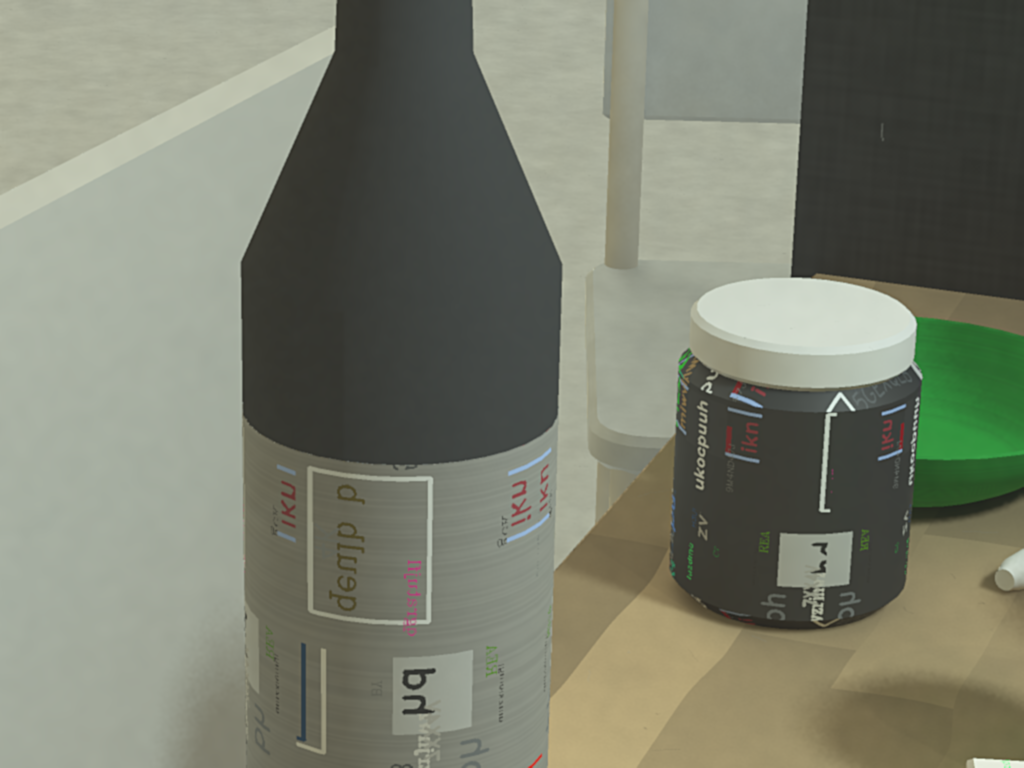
the jar width: 7.8 cm
lens-to-jar distance: 87.1 cm
the jar maximum length: 11.8 cm
